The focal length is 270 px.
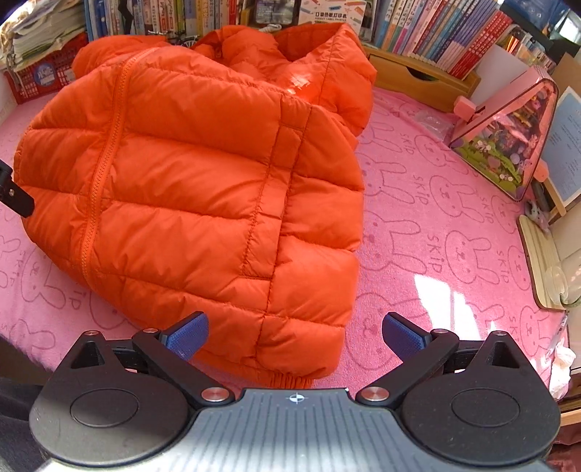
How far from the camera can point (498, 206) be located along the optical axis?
1.246 feet

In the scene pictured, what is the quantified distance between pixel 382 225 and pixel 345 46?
0.215 m

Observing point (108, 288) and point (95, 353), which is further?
point (108, 288)

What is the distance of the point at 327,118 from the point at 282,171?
5.4 cm

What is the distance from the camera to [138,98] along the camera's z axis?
15.9 cm

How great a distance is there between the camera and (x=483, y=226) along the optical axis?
13.79 inches

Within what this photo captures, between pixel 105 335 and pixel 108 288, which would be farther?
pixel 105 335

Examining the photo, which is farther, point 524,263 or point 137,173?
point 524,263

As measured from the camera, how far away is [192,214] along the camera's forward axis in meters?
0.176

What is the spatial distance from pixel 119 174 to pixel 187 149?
0.059 m

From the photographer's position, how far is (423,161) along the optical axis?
1.287 ft

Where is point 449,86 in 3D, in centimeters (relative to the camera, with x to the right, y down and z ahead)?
(31.9, -34.2, 43.0)

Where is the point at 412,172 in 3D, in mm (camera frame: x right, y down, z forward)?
(174, -117, 373)

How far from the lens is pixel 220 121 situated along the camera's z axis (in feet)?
0.574

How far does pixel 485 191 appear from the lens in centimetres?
39.1

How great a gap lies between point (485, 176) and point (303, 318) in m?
0.459

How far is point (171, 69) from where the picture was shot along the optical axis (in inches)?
6.24

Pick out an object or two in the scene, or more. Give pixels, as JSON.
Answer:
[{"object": "pale wooden board", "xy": [541, 261]}]
